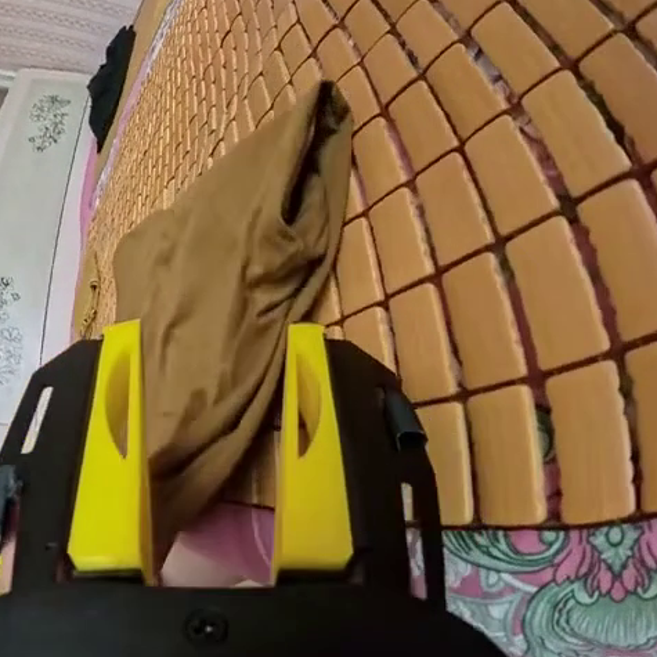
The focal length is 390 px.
The spot at pixel (502, 223) and the spot at pixel (42, 242): which one is nearer to the camera?
Answer:
The spot at pixel (502, 223), by the look of it.
What distance separates the spot at pixel (57, 78) from the camera? In m, please. No need to be exact.
Answer:
1.25 m.
How far would I have to move to get from the spot at pixel (358, 288) to the spot at pixel (65, 39) in a straight line? In m, please. No need to be exact.
Answer:
About 1.92 m, straight-line.
Give the depth of the spot at pixel (104, 107) relative to the camera. In m, please. No need to be exact.
Answer:
Maybe 1.08 m.
Please tell me the depth of the spot at pixel (522, 104) as seen from the camera. In m, please. No need to be exact.
Answer:
0.11 m, roughly.
distance camera the spot at pixel (65, 39)
In m, please. No need to be exact.
Answer:
Around 1.13 m.
